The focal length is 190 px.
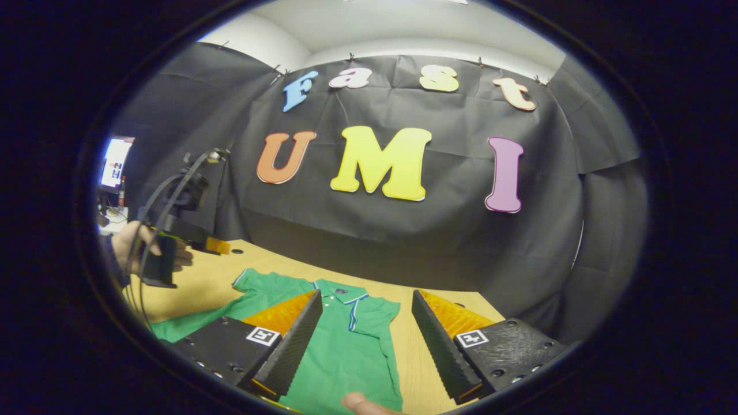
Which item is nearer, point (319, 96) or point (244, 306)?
point (244, 306)

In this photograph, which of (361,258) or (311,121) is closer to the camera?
(361,258)

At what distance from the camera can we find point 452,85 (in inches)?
24.59

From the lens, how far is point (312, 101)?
804mm

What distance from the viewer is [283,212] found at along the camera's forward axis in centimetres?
72.1

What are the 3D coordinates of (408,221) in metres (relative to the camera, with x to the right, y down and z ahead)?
(0.128, 0.035, 0.613)

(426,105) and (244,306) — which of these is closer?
(244,306)

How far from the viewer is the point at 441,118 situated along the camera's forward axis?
2.059 feet

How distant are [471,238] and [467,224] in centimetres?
6.0

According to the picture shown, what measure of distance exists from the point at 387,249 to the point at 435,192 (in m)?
0.281

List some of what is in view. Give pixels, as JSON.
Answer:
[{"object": "bright screen", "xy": [115, 161]}]

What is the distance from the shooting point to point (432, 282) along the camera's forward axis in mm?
624

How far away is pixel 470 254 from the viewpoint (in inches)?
22.61

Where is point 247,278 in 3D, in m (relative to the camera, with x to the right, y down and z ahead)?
(-0.379, 0.229, 0.442)

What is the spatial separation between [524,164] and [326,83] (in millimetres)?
1112

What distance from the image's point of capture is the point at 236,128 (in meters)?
0.848

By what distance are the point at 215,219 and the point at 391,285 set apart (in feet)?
3.385

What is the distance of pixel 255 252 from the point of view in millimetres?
683
